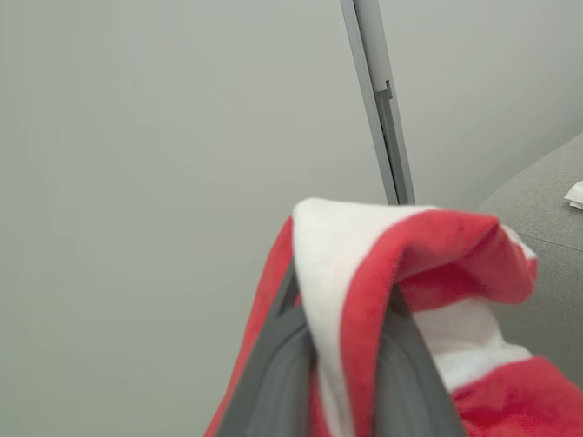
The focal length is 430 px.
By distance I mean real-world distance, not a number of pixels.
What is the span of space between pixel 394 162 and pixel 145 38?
46.9cm

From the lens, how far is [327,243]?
0.09 m

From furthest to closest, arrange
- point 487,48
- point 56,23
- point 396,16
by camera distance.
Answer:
1. point 487,48
2. point 396,16
3. point 56,23

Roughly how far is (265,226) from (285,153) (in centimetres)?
12.1

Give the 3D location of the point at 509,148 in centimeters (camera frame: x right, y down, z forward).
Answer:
(52.4, -16.9, 95.9)

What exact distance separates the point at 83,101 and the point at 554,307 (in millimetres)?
605

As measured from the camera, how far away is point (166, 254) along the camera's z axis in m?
0.62

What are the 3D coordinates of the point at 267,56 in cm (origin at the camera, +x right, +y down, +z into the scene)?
(-3.3, -23.8, 63.0)

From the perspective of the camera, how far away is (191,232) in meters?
0.63

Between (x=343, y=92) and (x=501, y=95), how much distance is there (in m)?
0.44

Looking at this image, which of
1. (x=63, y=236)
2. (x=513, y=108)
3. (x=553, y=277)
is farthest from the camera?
(x=513, y=108)

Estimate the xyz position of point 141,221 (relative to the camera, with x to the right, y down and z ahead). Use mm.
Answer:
(-198, 5, 597)

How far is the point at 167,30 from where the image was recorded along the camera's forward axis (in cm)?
56.1

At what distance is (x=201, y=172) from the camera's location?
2.040 ft

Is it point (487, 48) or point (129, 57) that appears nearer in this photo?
point (129, 57)

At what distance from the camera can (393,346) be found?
0.07 metres

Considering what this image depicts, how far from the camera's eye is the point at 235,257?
2.216ft

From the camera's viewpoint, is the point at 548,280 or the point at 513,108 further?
the point at 513,108

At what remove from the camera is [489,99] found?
2.900 feet

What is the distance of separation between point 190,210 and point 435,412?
0.59 m

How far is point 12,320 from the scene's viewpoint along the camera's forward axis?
548 millimetres

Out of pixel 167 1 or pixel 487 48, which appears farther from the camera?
pixel 487 48

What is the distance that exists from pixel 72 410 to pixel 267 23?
1.974 ft
